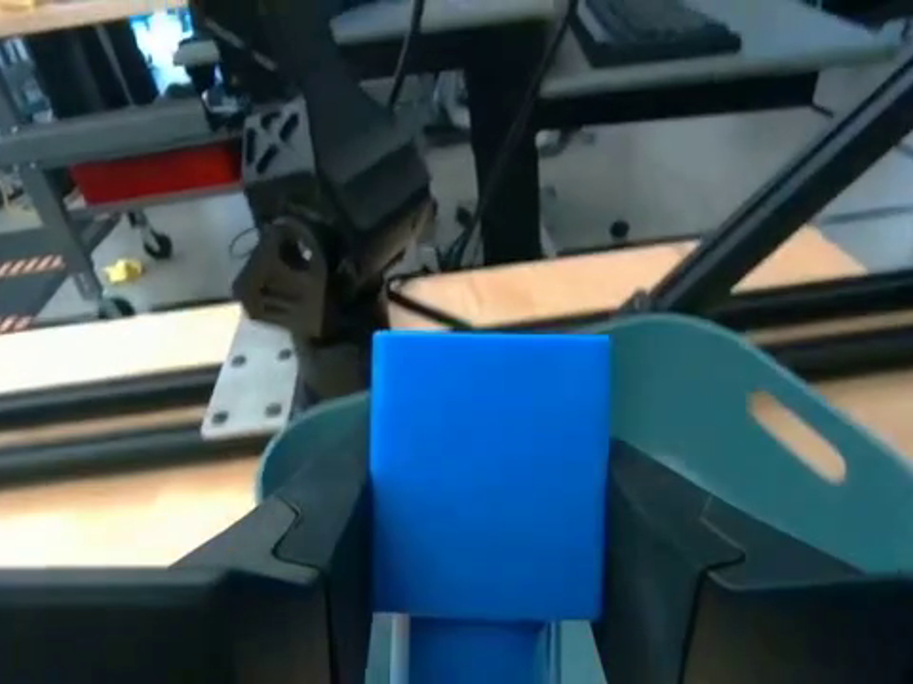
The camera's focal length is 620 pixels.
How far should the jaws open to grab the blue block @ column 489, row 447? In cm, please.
About 3.1 centimetres
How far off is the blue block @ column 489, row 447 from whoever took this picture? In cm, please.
About 7.9 centimetres
